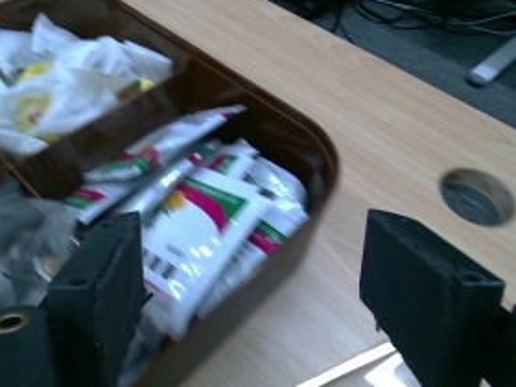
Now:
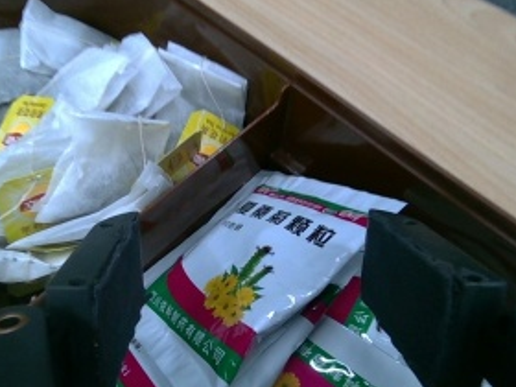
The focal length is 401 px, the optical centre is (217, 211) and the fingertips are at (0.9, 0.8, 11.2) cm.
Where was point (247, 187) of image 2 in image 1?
[170, 122]
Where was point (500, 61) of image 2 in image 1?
[346, 71]
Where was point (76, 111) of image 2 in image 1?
[67, 66]
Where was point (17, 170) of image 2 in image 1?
[31, 93]
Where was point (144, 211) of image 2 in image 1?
[102, 120]
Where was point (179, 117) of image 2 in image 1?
[130, 81]
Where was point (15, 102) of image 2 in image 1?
[28, 67]
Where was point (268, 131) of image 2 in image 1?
[182, 89]
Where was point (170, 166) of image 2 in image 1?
[120, 97]
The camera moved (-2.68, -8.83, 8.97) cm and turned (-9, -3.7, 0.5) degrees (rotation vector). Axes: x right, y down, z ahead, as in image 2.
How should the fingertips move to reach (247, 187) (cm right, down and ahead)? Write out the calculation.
In image 1: (170, 122)
Lens distortion: small
Corrected for the turn = (170, 122) rotated by (9, 3.7, -0.5) degrees = (193, 54)
Shift in y = 54 − 187 = -133 px
Pixels from centre = 54 − 211 = -157 px
Depth = (focal length × move down − pixels from centre × move ahead) / shift = (401 × (-8.83) − (-157) × 8.97) / (-133) = (-3540.83 − (-1408.29)) / (-133) = -2132.54 / (-133) = 16.0 cm
Right of the camera = (x − centre x) × depth / focal length = (247 − 217) × 16.0 / 401 = 1.2 cm
Down from the camera = (y − centre y) × depth / focal length = (187 − 211) × 16.0 / 401 = -1.0 cm
Offset = (right, down, depth) − fingertips = (1.2, -1.0, 16.0) − (0.9, 0.8, 11.2) = (0.3, -1.8, 4.8) cm
Between the fingers? no
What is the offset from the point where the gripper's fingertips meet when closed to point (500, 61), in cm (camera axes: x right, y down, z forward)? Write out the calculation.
In image 1: (346, 71)
Lens distortion: small
Corrected for the turn = (346, 71) rotated by (9, 3.7, -0.5) degrees = (384, -10)
Shift in x = 384 − 500 = -116 px
Pixels from centre = 384 − 217 = 167 px
Depth = (focal length × move right − pixels from centre × move ahead) / shift = (401 × (-2.68) − 167 × 8.97) / (-116) = (-1074.68 − 1497.99) / (-116) = -2572.67 / (-116) = 22.2 cm
Right of the camera ≈ 15.8 cm
Down from the camera ≈ -8.4 cm
Offset = (right, down, depth) − fingertips = (15.8, -8.4, 22.2) − (0.9, 0.8, 11.2) = (14.9, -9.2, 11.0) cm
Between the fingers? no
